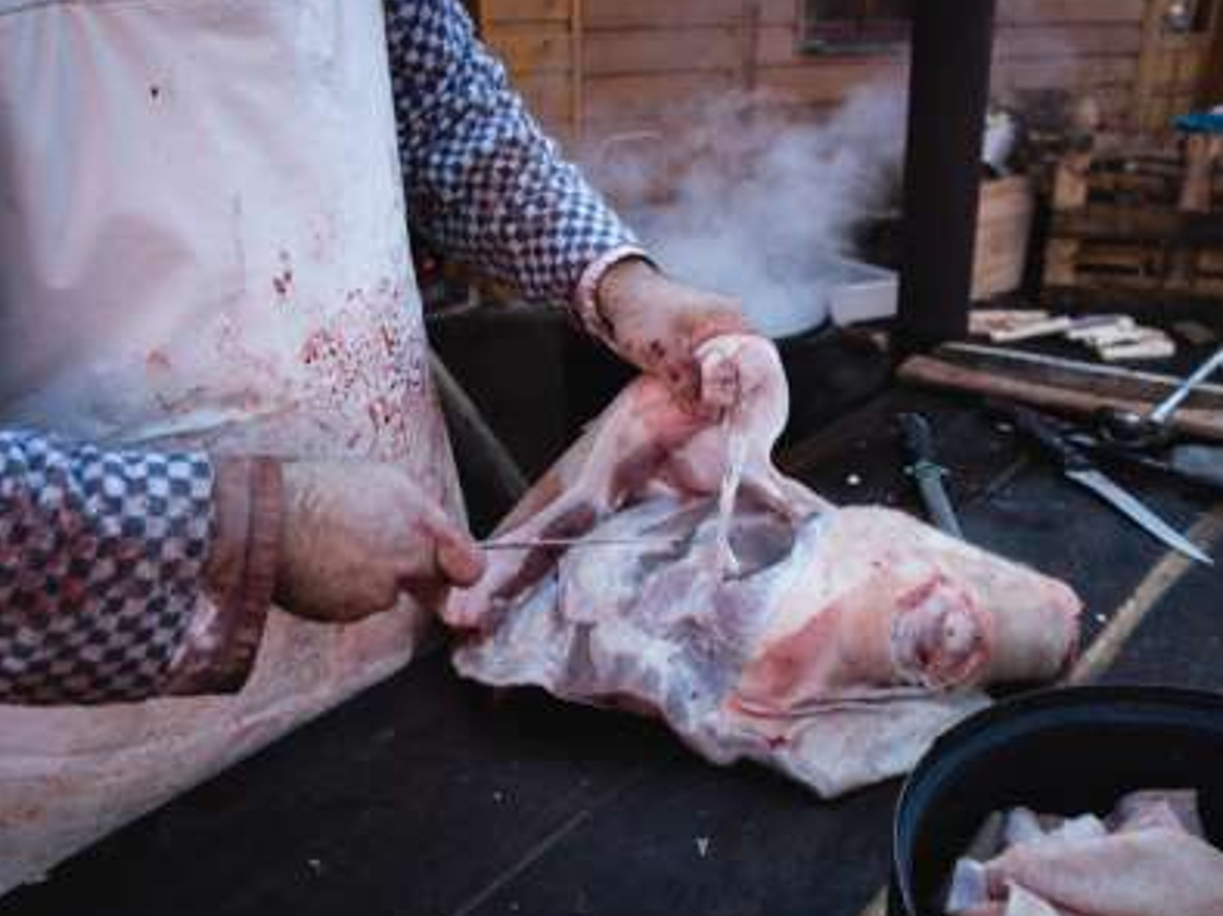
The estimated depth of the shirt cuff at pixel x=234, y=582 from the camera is 77.0 centimeters.
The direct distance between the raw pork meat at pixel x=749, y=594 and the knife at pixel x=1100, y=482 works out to 47.1 centimeters.
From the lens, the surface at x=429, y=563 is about 82.6 centimeters away.
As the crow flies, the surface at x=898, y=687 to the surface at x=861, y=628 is 5.1 centimeters.
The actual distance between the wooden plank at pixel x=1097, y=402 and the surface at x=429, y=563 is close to 84.2 centimeters.
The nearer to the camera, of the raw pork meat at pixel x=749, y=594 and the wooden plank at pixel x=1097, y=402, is the raw pork meat.
